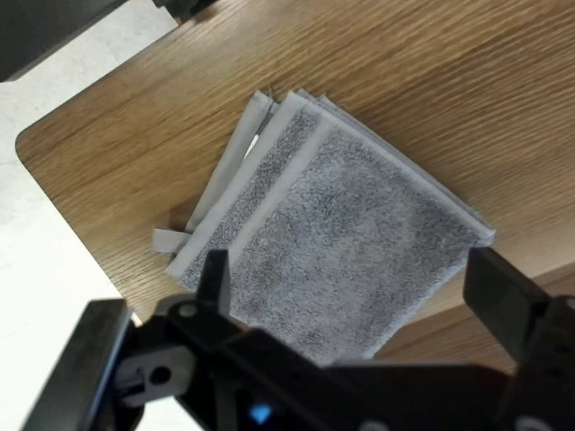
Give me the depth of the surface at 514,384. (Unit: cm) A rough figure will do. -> around 8 centimeters
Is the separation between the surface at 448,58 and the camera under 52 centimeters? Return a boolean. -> true
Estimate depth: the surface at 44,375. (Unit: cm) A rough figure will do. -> around 131 centimeters
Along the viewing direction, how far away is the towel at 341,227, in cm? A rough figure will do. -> around 30 centimeters
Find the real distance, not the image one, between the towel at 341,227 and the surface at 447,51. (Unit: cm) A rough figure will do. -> around 13 centimeters
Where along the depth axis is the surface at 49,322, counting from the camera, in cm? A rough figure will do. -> around 123 centimeters
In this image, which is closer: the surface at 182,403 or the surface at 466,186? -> the surface at 182,403
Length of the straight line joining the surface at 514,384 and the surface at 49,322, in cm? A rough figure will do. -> around 138 centimeters
